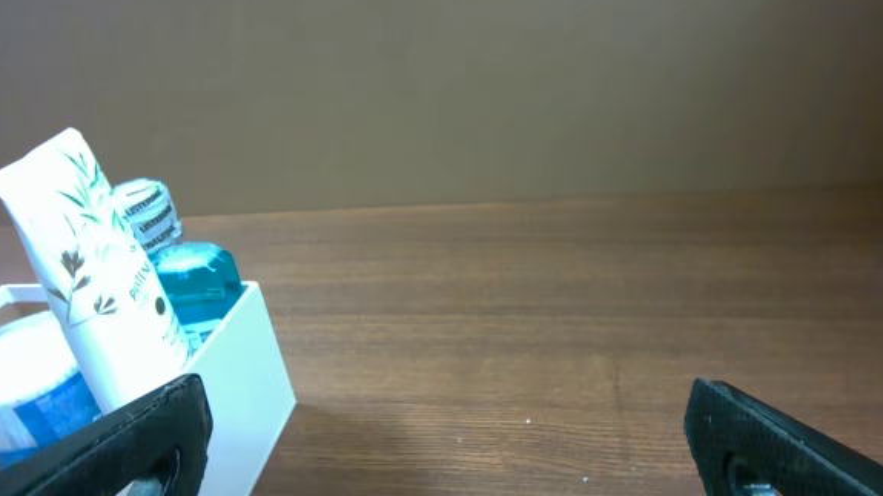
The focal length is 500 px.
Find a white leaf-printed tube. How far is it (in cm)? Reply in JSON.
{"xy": [112, 309], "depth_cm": 20.9}
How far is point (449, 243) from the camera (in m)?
0.541
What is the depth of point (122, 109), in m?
0.612
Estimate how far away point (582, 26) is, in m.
0.528
